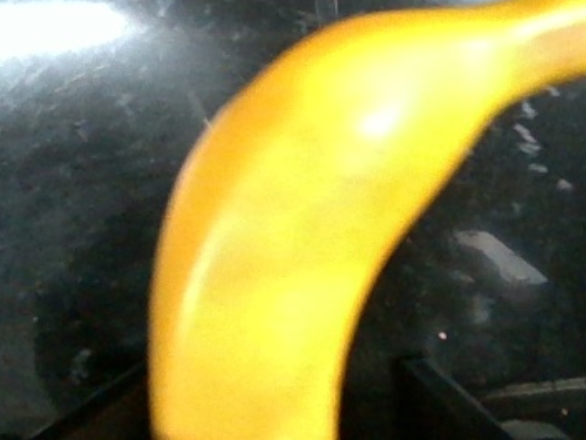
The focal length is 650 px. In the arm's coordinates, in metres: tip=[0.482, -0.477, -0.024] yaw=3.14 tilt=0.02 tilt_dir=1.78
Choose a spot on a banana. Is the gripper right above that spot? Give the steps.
Banana: pixel (314, 171)
Going straight down, the gripper lands at: (291, 393)
Error right in the image ≈ 0.008 m
Error up in the image ≈ 0.064 m
Image right, in the arm's axes = (cos(yaw), sin(yaw)) = (cos(3.14), sin(3.14)) = (-1.000, 0.002)
Image up, in the arm's axes = (-sin(yaw), cos(yaw)) = (-0.002, -1.000)
Move = error right × image right + error up × image up = 0.008 × (-1.000, 0.002) + 0.064 × (-0.002, -1.000) = (-0.008, -0.064) m
Target = tip + move = (0.482, -0.477) + (-0.008, -0.064) = (0.474, -0.541) m
Distance to move = √((-0.008)² + (-0.064)²) = 0.064 m
Lined up (within 0.02 m)? 0.064 ≥ 0.02, so no
